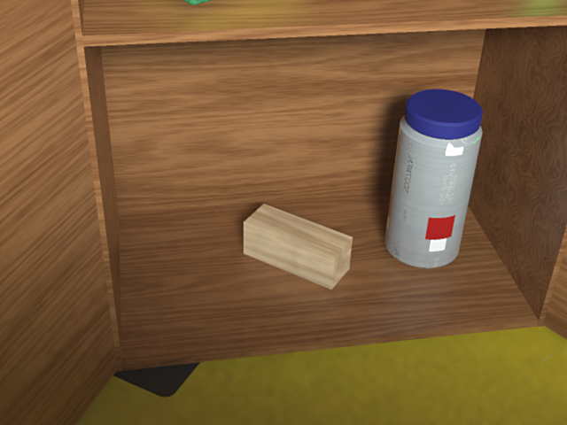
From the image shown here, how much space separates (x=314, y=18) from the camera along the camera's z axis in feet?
1.634

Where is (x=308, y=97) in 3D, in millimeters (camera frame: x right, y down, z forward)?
(23, -104, 744)

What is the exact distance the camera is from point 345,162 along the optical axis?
793 mm

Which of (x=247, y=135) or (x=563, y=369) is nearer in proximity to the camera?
(x=563, y=369)

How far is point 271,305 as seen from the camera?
681 mm

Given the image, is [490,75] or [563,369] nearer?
[563,369]

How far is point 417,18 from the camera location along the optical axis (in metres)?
0.503

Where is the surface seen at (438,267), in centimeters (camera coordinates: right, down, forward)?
(13.7, 4.9, 72.9)

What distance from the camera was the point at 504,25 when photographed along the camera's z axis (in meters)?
0.510

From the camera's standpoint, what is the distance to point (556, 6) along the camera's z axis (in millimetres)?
525

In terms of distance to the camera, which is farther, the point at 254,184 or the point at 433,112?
the point at 254,184

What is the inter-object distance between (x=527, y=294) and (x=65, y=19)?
1.452 feet

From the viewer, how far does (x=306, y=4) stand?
515 mm

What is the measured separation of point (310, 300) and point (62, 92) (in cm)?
30.3

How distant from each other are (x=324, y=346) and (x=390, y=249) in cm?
12.7

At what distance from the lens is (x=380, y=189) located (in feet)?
2.686

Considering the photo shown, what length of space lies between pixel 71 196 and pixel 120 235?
0.254 meters
